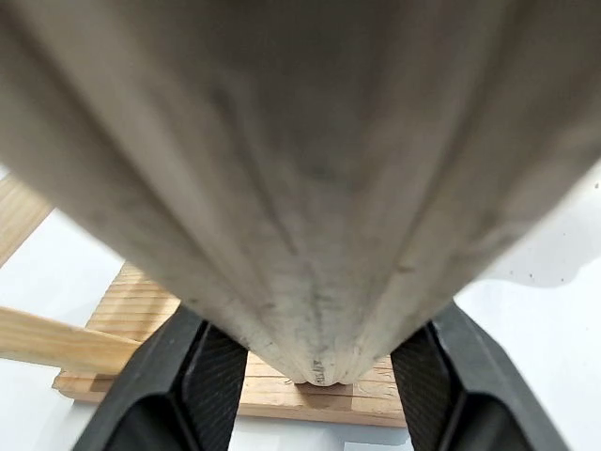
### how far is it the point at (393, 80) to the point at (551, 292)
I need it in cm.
~23.2cm

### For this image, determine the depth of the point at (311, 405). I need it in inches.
~5.9in

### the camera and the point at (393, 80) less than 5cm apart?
yep

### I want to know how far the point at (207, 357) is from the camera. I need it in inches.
~2.5in

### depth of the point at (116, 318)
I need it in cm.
~19.9cm

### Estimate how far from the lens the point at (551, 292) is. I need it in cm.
~19.5cm

